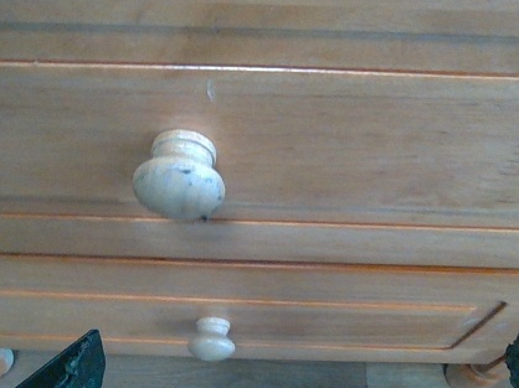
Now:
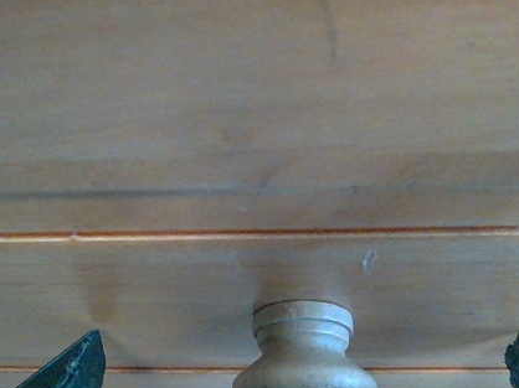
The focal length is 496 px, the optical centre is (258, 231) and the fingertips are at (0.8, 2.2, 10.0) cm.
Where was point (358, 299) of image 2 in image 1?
[215, 129]
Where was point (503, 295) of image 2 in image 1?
[302, 129]
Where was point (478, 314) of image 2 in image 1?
[296, 149]
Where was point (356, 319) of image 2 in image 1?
[219, 150]
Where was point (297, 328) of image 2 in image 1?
[176, 145]
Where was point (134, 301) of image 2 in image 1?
[75, 126]
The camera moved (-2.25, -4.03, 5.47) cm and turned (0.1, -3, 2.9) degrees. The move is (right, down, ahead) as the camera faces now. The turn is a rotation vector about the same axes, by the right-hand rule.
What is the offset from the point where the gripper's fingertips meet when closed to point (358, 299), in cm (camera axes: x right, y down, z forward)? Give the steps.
Same point in image 1: (215, 129)
Lens distortion: small
Without the rotation = (215, 129) rotated by (-0.1, 3, -2.9) degrees = (236, 132)
Disparity in y = 132 - 299 = -167 px
Pixels from centre = 132 - 231 = -99 px
Depth = (focal length × move down - pixels from centre × move ahead) / disparity = (496 × (-4.03) - (-99) × 5.47) / (-167) = (-1998.88 - (-541.53)) / (-167) = -1457.35 / (-167) = 8.7 cm
Right of the camera = (x - centre x) × depth / focal length = (358 - 258) × 8.7 / 496 = 1.8 cm
Down from the camera = (y - centre y) × depth / focal length = (299 - 231) × 8.7 / 496 = 1.2 cm
Offset = (right, down, depth) - fingertips = (1.8, 1.2, 8.7) - (0.8, 2.2, 10.0) = (1.0, -1.0, -1.3) cm
Between the fingers? maybe
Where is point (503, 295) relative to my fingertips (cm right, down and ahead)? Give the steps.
Same point in image 1: (302, 129)
Lens distortion: small
Without the rotation = (302, 129) rotated by (-0.1, 3, -2.9) degrees = (323, 127)
Disparity in x = 323 - 503 = -180 px
Pixels from centre = 323 - 258 = 65 px
Depth = (focal length × move right - pixels from centre × move ahead) / disparity = (496 × (-2.25) - 65 × 5.47) / (-180) = (-1116 - 355.55) / (-180) = -1471.55 / (-180) = 8.2 cm
Right of the camera = (x - centre x) × depth / focal length = (503 - 258) × 8.2 / 496 = 4.1 cm
Down from the camera = (y - centre y) × depth / focal length = (295 - 231) × 8.2 / 496 = 1.1 cm
Offset = (right, down, depth) - fingertips = (4.1, 1.1, 8.2) - (0.8, 2.2, 10.0) = (3.3, -1.1, -1.8) cm
Between the fingers? no
